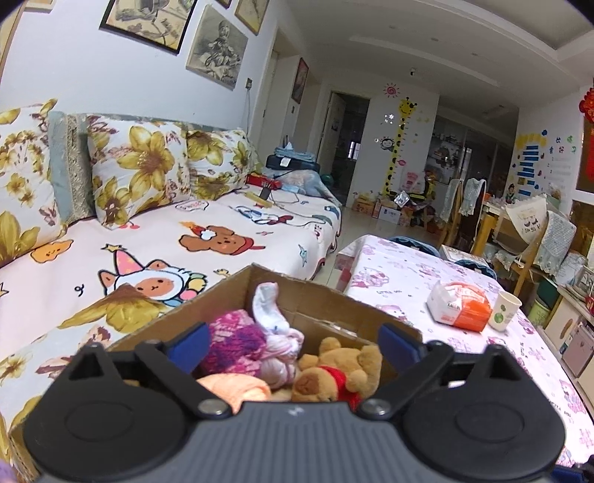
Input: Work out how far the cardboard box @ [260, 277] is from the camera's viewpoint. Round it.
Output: ~31 centimeters
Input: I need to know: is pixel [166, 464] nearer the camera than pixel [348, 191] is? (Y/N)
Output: Y
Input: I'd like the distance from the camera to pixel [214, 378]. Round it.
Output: ~19 centimeters
